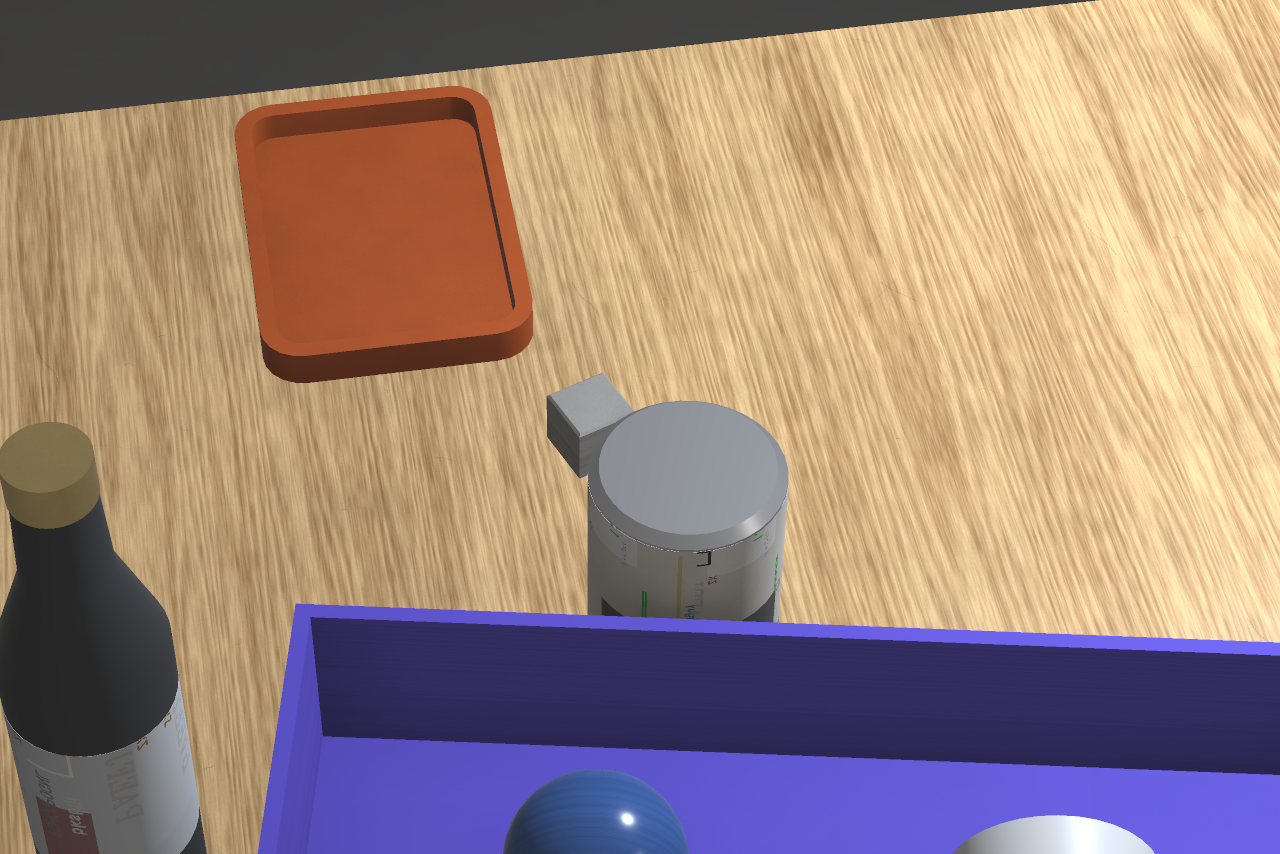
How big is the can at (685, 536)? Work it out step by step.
Physical size ≈ 8.2 cm
Opposite edges: (682, 618), (691, 401)
Size in the image = √((691 − 682)² + (618 − 401)²) = 217 px
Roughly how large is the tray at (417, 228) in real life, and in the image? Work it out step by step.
Physical size ≈ 11.6 cm
Opposite edges: (249, 248), (514, 217)
Size in the image = √((514 − 249)² + (248 − 217)²) = 267 px
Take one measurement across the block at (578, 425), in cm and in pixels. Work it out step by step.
Physical size ≈ 3.5 cm
Opposite edges: (554, 445), (619, 393)
Size in the image = √((619 − 554)² + (445 − 393)²) = 83 px
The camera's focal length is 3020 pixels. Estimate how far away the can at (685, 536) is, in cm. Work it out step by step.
Depth = focal length × physical size ÷ size in the image = 3020 × 8.2 ÷ 217 = 114.1 cm
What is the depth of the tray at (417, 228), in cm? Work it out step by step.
Depth = focal length × physical size ÷ size in the image = 3020 × 11.6 ÷ 267 = 131.2 cm
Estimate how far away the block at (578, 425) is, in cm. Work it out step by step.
Depth = focal length × physical size ÷ size in the image = 3020 × 3.5 ÷ 83 = 127.3 cm
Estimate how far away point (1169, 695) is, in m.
1.11
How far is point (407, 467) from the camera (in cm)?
125.4
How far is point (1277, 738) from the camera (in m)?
1.13
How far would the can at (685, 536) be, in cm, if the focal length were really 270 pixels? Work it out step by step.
Depth = focal length × physical size ÷ size in the image = 270 × 8.2 ÷ 217 = 10.2 cm
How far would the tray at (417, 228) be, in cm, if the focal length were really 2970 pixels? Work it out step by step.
Depth = focal length × physical size ÷ size in the image = 2970 × 11.6 ÷ 267 = 129.0 cm
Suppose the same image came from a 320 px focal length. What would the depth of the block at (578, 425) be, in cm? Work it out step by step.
Depth = focal length × physical size ÷ size in the image = 320 × 3.5 ÷ 83 = 13.5 cm
